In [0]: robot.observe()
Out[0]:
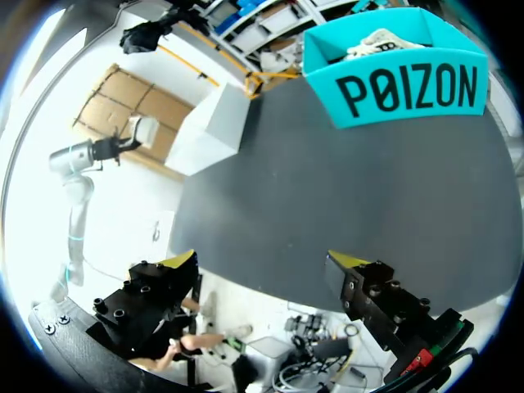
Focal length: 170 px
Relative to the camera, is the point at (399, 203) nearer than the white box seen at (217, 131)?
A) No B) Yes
B
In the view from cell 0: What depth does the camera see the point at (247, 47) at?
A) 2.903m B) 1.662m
B
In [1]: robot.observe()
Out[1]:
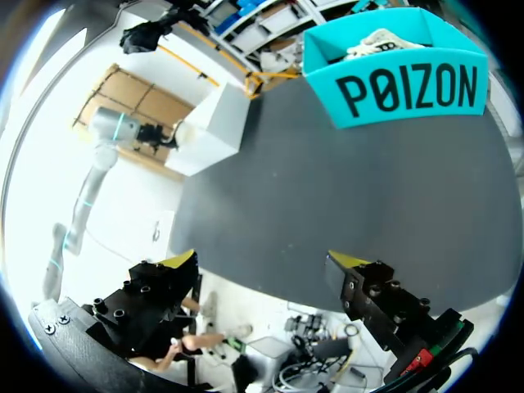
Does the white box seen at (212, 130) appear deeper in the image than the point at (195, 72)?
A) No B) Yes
A
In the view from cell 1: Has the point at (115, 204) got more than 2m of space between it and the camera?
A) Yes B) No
B
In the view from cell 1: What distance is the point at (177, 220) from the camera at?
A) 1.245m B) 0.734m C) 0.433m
B
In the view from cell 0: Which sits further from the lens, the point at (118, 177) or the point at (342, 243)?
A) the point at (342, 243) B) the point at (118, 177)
B
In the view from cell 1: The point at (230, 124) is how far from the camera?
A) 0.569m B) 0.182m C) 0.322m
A
